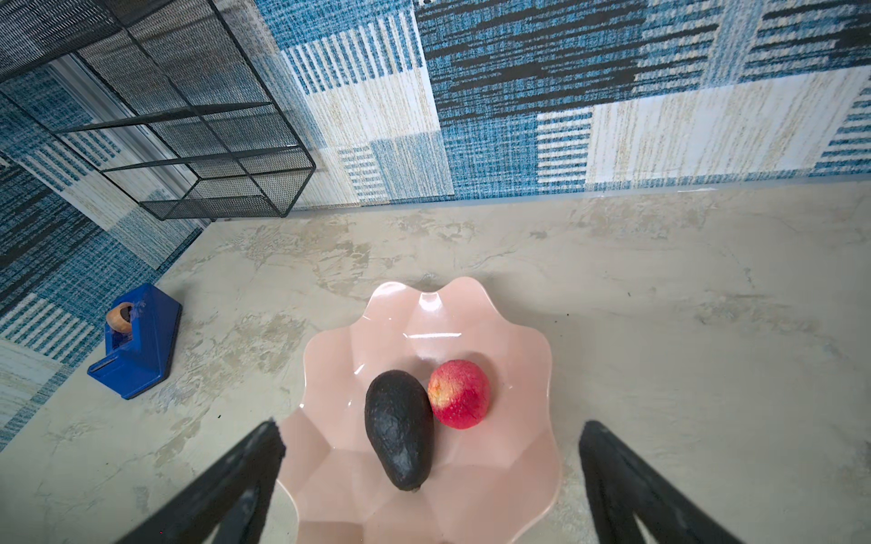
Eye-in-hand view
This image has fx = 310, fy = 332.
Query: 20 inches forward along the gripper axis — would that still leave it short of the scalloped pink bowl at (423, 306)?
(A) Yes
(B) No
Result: (B) No
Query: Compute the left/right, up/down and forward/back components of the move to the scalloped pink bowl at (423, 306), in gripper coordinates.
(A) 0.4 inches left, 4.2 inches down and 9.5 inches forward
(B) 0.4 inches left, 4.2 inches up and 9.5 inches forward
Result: (A) 0.4 inches left, 4.2 inches down and 9.5 inches forward
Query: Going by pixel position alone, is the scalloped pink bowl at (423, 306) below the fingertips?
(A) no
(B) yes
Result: (A) no
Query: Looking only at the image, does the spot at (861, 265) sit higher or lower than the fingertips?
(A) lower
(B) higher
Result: (B) higher
